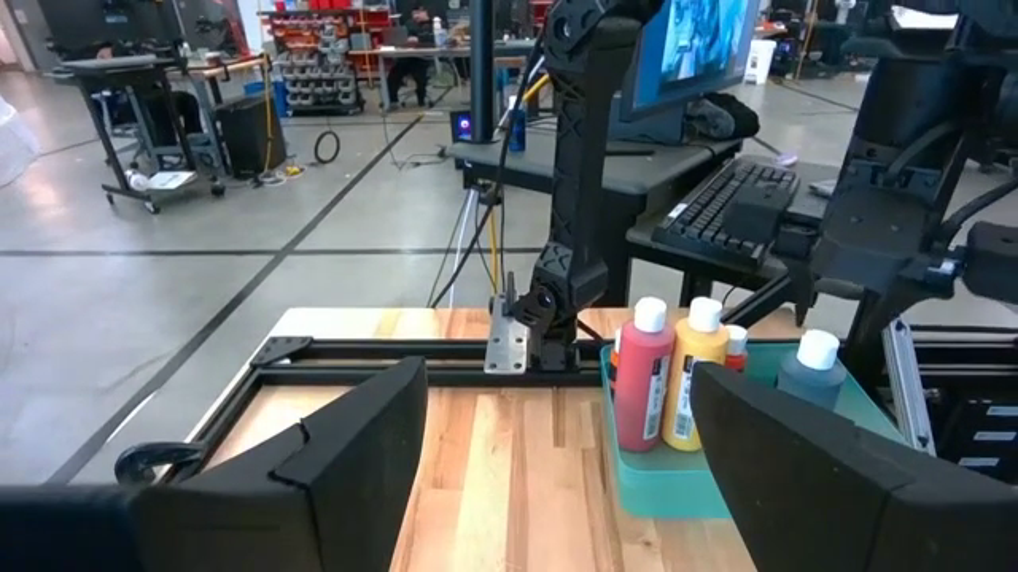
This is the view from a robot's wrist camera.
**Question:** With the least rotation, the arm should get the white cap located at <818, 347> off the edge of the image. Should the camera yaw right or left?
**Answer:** left

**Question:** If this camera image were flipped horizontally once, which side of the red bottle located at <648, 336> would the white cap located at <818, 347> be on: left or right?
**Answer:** left

